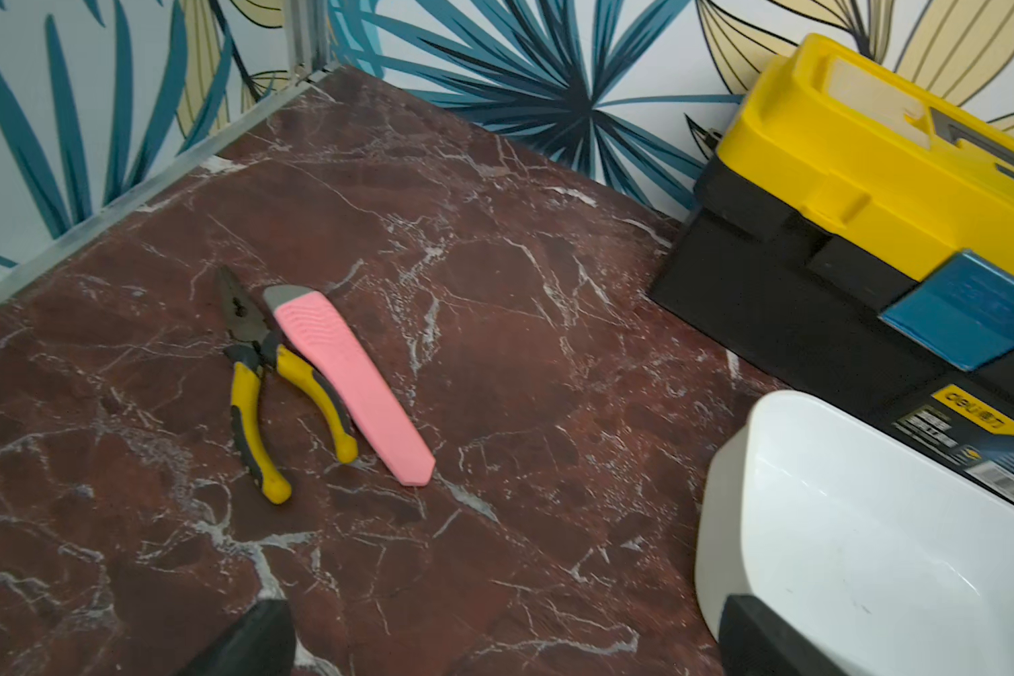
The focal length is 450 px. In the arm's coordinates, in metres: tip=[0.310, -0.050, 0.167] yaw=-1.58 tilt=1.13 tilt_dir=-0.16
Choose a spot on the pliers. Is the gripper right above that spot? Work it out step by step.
Pliers: pixel (258, 349)
Going straight down, the gripper lands at: (406, 670)
Gap right in the picture: about -0.110 m
Gap up in the picture: about 0.154 m
Picture right, in the arm's axes = (cos(yaw), sin(yaw)) = (cos(-1.58), sin(-1.58)) = (-0.009, -1.000)
Picture up, in the arm's axes = (-sin(yaw), cos(yaw)) = (1.000, -0.009)
Move = gap right * picture right + gap up * picture up = -0.110 * (-0.009, -1.000) + 0.154 * (1.000, -0.009) = (0.155, 0.109) m
Target = tip + move = (0.310, -0.050) + (0.155, 0.109) = (0.465, 0.059) m
Length of the move = sqrt(0.155^2 + 0.109^2) = 0.189 m
Lined up (within 0.02 m)? 0.189 >= 0.02, so no
